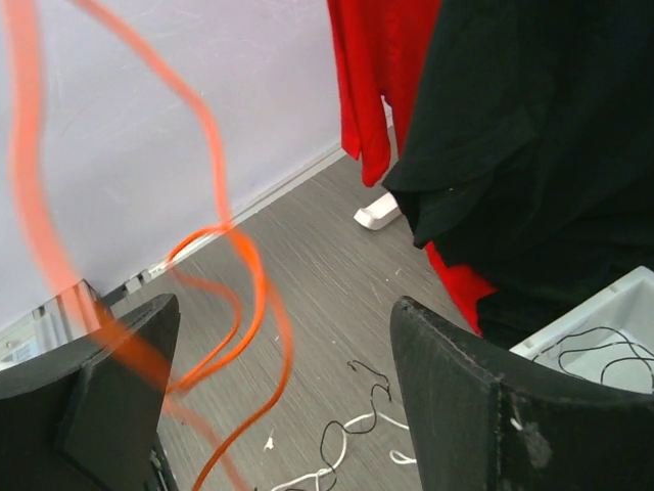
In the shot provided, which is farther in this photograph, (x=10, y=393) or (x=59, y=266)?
(x=59, y=266)

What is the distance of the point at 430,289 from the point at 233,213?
35.7 cm

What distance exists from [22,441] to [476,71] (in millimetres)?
239

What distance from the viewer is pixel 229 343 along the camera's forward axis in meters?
0.53

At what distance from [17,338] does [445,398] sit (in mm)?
713

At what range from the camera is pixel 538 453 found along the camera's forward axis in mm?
64

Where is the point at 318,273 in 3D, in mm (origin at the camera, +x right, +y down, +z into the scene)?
(-12, 36, 574)

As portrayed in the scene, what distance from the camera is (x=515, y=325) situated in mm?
436

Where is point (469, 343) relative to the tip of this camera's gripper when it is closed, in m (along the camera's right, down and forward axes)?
(0.047, 0.002, -0.047)

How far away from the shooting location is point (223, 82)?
0.64m

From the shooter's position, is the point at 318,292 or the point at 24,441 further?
the point at 318,292

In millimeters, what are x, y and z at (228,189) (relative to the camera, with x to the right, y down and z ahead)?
(-169, -95, 745)

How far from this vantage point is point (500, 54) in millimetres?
228

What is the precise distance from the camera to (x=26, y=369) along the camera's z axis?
0.261 feet

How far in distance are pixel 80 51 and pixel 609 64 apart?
0.54m

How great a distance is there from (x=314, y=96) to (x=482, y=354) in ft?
2.33

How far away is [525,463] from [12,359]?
71.8 centimetres

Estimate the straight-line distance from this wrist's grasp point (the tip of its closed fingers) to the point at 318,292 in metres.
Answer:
0.41

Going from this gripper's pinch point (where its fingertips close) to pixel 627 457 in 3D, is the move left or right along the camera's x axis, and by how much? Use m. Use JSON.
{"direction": "right", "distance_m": 0.050}

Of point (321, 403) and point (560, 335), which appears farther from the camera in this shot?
point (321, 403)

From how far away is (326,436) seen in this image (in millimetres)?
431

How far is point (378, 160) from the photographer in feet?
1.52

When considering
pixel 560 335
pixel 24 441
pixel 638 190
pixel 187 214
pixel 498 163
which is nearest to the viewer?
pixel 24 441

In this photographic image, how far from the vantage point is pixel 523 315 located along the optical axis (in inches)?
17.39

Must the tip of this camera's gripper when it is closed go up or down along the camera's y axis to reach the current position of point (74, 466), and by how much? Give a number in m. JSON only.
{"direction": "down", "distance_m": 0.020}

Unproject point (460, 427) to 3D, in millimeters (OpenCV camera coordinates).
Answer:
(27, 37, 91)

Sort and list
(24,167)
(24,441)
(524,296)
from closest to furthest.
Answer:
(24,441) < (524,296) < (24,167)
